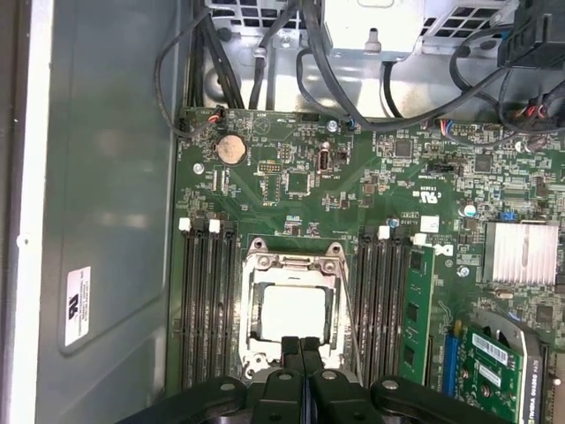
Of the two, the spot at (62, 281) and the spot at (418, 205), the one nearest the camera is the spot at (62, 281).
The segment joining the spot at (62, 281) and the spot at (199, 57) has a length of 19.8 cm.
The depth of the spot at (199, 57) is 26.5 cm.
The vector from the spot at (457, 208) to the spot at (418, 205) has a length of 2.8 cm.
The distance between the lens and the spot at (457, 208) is 25.0 cm.
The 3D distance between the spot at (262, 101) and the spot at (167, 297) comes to 16.2 cm.
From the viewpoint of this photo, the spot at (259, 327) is 25.1 cm away.
